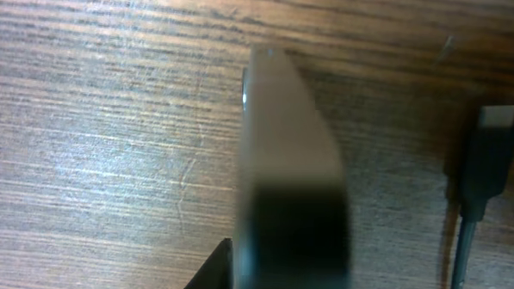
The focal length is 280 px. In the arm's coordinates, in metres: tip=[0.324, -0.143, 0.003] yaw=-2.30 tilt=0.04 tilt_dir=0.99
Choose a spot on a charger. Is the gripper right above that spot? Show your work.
Charger: at (490, 159)
Spot straight below the gripper: (259, 222)
Offset right in the picture ≈ 0.073 m
Offset up in the picture ≈ 0.034 m
Picture right, in the arm's axes = (cos(yaw), sin(yaw)) = (cos(-2.30), sin(-2.30)) = (-0.666, -0.746)
Picture up, in the arm's axes = (-sin(yaw), cos(yaw)) = (0.746, -0.666)
Move = offset right × picture right + offset up × picture up = 0.073 × (-0.666, -0.746) + 0.034 × (0.746, -0.666) = (-0.023, -0.077) m
New position = tip + move = (0.324, -0.143) + (-0.023, -0.077) = (0.301, -0.220) m
Length of the move = √((-0.023)² + (-0.077)²) = 0.080 m
Lined up (within 0.02 m)? 0.080 ≥ 0.02, so no
